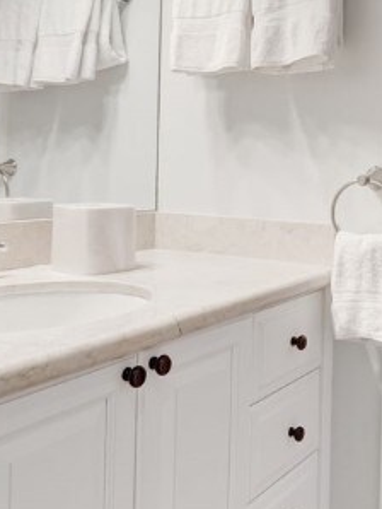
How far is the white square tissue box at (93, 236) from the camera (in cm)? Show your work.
Edges: (50, 240), (137, 240)
True size: about 18.4 cm
Size in pixels = 137 - 50 = 87 px
Focal length: about 690 px
Distance = focal length * true size / size in pixels = 690 * 18.4 / 87 = 145.9 cm
